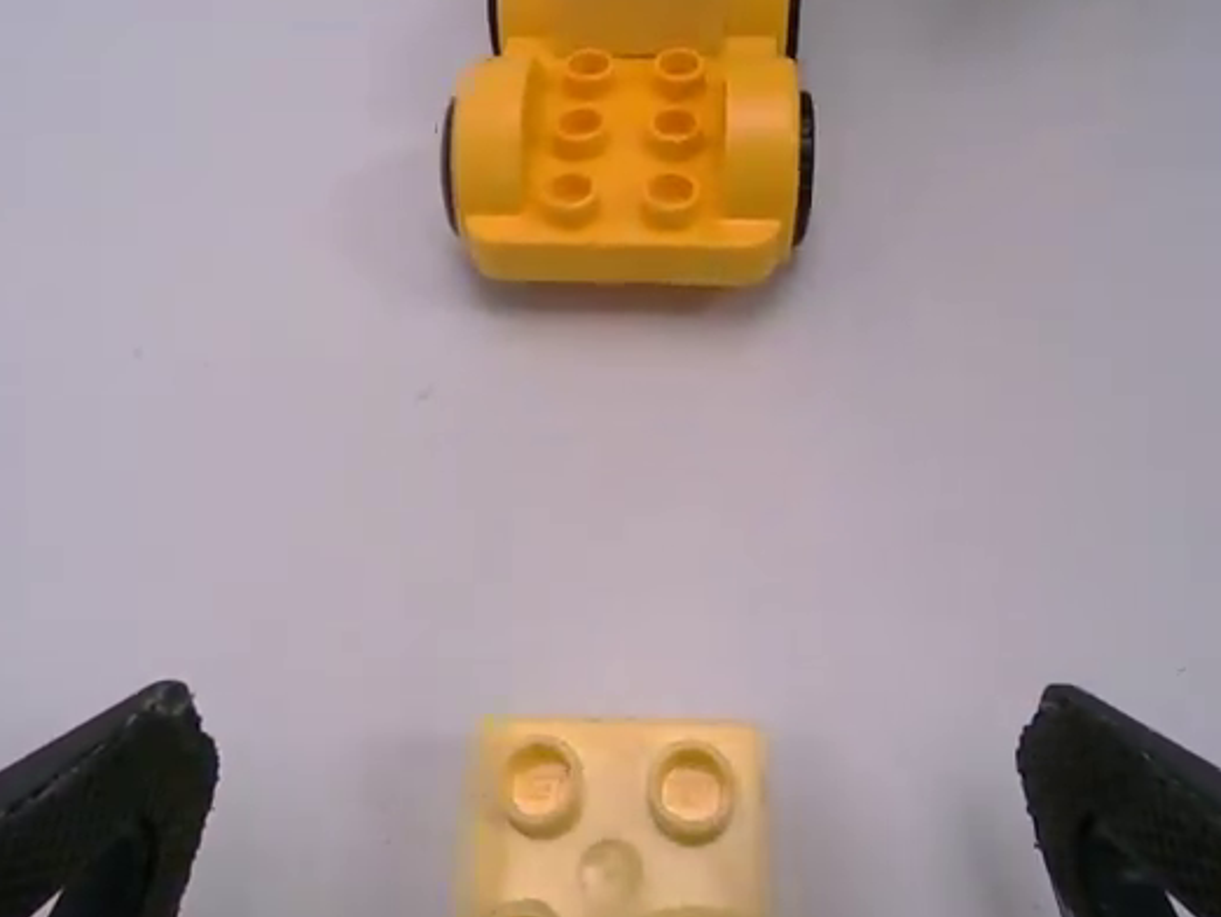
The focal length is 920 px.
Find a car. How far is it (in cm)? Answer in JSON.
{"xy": [632, 232], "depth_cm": 14.5}
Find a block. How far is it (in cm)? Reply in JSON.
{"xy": [623, 864], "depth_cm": 9.6}
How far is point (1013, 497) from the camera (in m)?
0.14
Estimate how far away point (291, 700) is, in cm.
12.7
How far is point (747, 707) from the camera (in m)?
0.12
